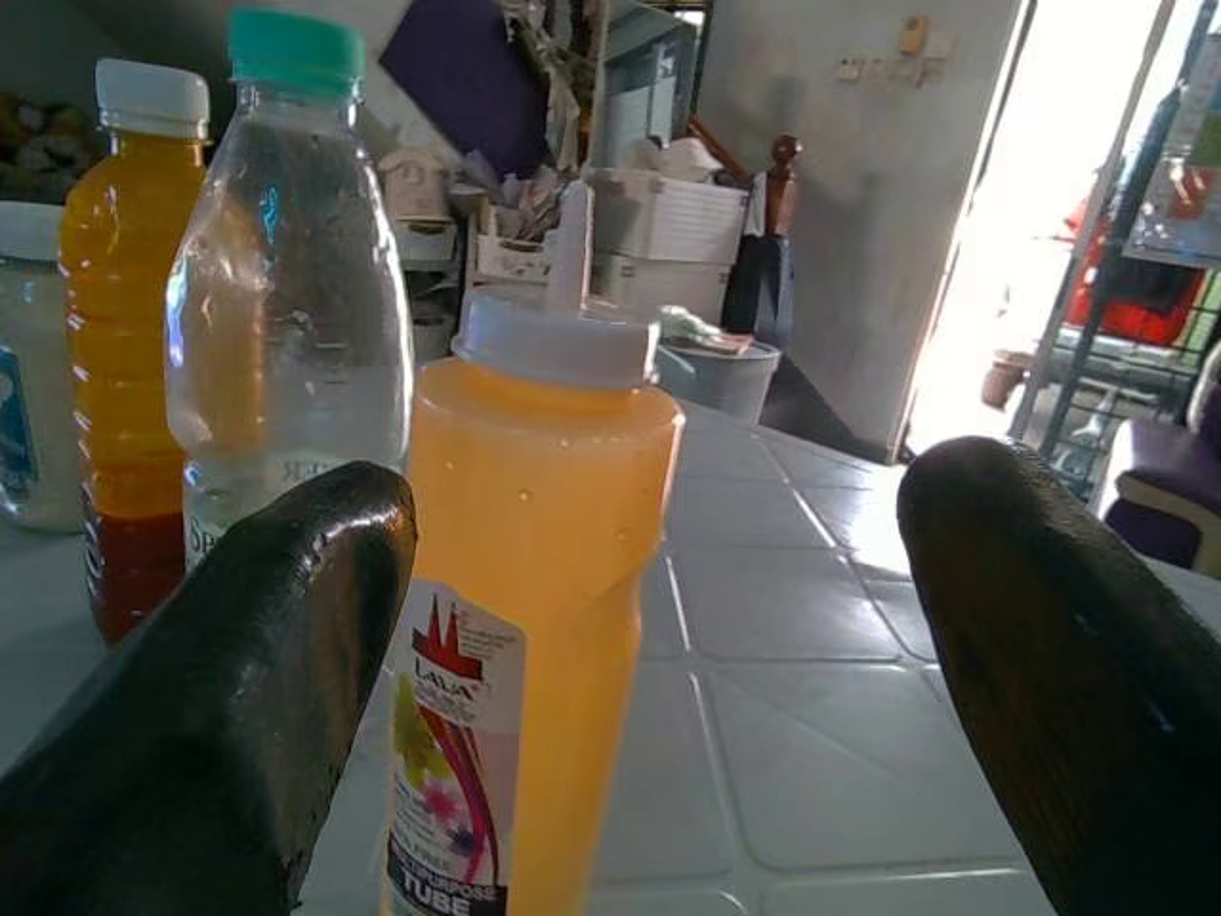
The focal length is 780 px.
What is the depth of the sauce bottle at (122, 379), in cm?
25.7
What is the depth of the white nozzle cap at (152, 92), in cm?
22.1
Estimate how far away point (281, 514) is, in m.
0.078
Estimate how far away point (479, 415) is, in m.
0.133
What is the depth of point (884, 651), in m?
0.359
